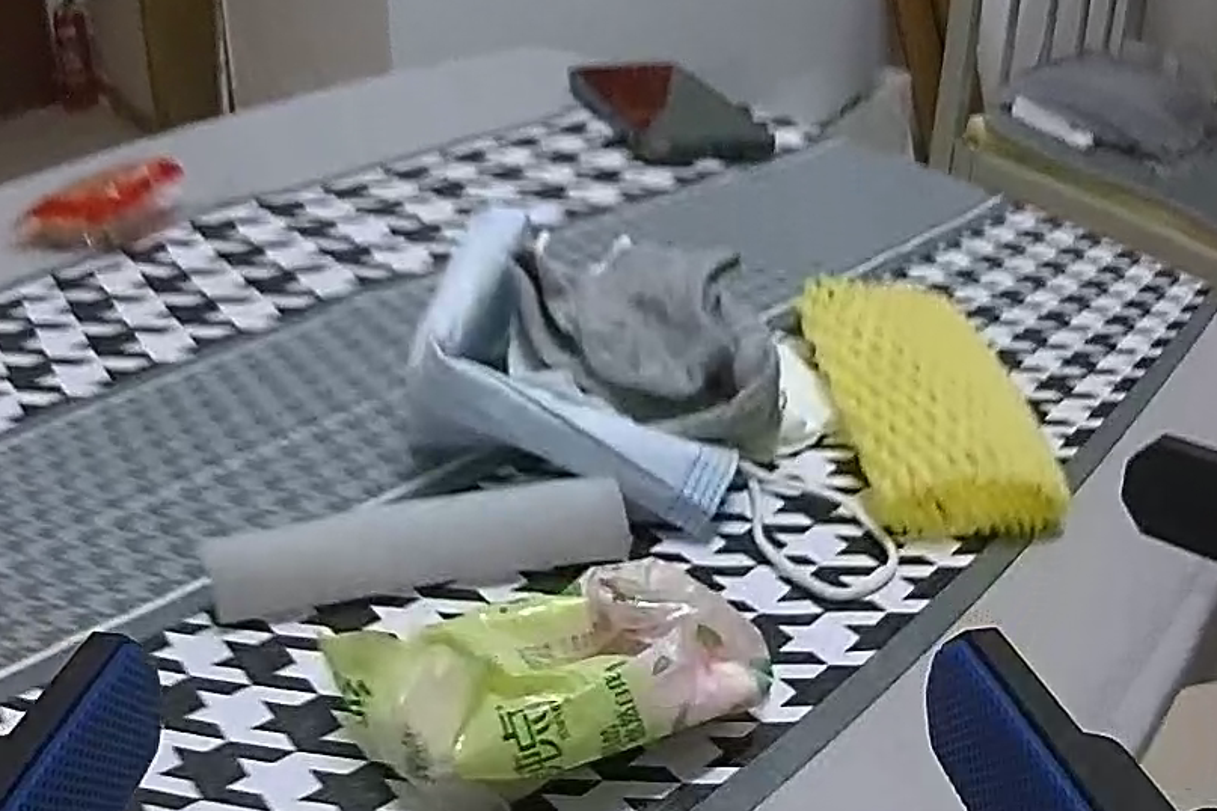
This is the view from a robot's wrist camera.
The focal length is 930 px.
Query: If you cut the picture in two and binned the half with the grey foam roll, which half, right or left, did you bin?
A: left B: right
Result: A
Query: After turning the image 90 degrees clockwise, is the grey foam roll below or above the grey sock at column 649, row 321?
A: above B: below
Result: A
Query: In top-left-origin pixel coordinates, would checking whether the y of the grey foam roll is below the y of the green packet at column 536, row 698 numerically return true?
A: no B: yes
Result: B
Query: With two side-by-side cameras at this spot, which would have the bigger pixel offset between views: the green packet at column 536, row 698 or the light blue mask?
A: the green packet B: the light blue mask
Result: A
